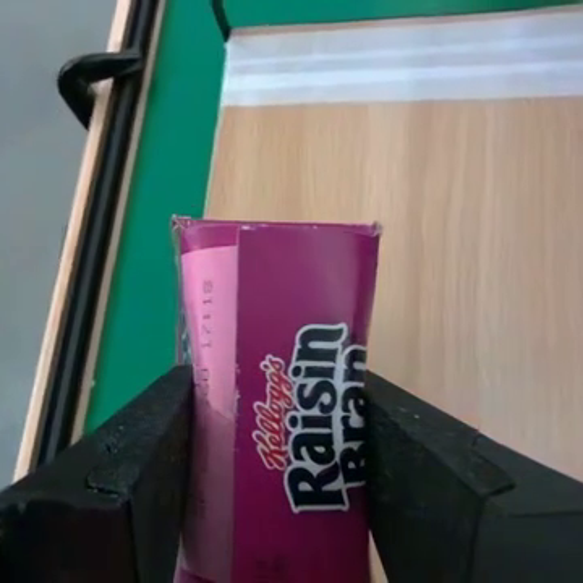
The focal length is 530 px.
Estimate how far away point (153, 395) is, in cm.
8.9
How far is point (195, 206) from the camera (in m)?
0.422
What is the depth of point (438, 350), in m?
0.211
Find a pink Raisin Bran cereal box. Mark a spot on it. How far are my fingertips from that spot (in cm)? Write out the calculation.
Where the fingertips would meet: at (270, 388), depth ≈ 11.0 cm
Pink Raisin Bran cereal box: at (276, 276), depth ≈ 8.5 cm
Forward = object depth − fingertip depth = 8.5 − 11.0 = -2.5 cm
Right of the fingertips ≈ -0.1 cm
Down from the fingertips ≈ -2.2 cm
Total distance = √(forward² + right² + down²) = √((-2.5)² + (-0.1)² + (-2.2)²) = 3.3 cm
